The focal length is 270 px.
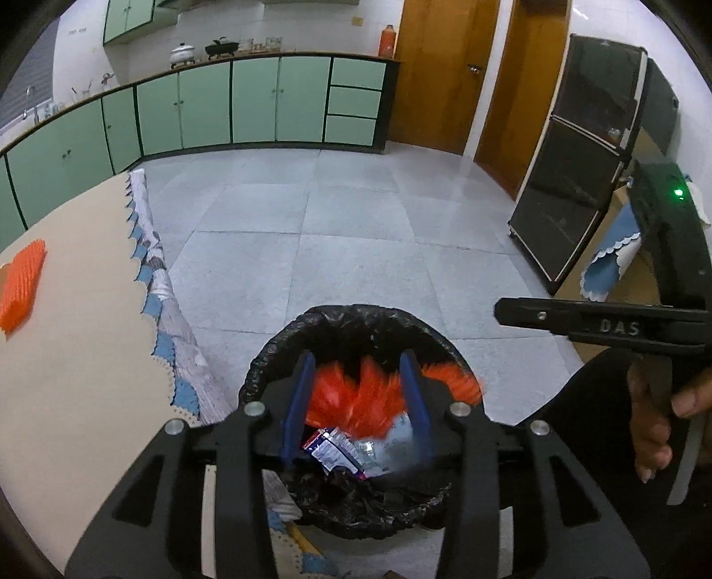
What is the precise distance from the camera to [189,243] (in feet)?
3.12

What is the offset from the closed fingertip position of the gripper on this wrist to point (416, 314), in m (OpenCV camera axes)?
(0.184, 0.033, 0.717)

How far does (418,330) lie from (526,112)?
246.3 cm

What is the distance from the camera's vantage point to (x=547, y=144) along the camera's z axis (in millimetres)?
907

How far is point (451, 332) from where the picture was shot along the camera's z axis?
81.3 centimetres

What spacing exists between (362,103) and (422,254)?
1324 millimetres

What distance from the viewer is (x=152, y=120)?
1417mm

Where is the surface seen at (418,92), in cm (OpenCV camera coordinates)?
(55.4, -181.1, 195.3)

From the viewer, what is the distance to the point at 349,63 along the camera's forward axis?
1373mm

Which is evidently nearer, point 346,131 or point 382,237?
point 382,237

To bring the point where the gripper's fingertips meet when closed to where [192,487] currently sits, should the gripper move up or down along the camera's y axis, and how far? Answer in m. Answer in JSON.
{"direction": "down", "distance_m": 0.018}

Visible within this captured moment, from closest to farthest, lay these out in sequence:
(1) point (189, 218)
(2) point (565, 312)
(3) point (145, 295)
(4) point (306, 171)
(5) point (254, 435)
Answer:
(5) point (254, 435)
(2) point (565, 312)
(3) point (145, 295)
(1) point (189, 218)
(4) point (306, 171)

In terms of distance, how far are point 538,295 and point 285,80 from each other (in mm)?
2007

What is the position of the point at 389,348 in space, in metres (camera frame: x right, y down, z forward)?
(0.053, 0.093, 0.447)

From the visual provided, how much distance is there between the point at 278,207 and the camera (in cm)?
119.8

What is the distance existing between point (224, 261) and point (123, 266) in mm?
814

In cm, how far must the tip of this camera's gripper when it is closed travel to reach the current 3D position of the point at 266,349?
26.1

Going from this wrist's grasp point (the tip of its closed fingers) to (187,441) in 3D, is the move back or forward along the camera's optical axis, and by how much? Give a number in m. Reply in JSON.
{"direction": "back", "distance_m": 0.071}

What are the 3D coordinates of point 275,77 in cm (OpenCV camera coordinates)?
(-57.3, -149.1, 140.5)

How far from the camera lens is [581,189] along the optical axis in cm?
76.9

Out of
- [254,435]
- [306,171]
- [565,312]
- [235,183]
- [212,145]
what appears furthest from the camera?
[212,145]

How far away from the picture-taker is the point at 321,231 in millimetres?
1096

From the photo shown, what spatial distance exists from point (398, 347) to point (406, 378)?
348 millimetres

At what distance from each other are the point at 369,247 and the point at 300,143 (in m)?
1.30

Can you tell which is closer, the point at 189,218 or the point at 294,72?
the point at 189,218

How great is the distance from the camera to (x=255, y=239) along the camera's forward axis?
3.321 ft

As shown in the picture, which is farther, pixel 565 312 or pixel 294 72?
pixel 294 72
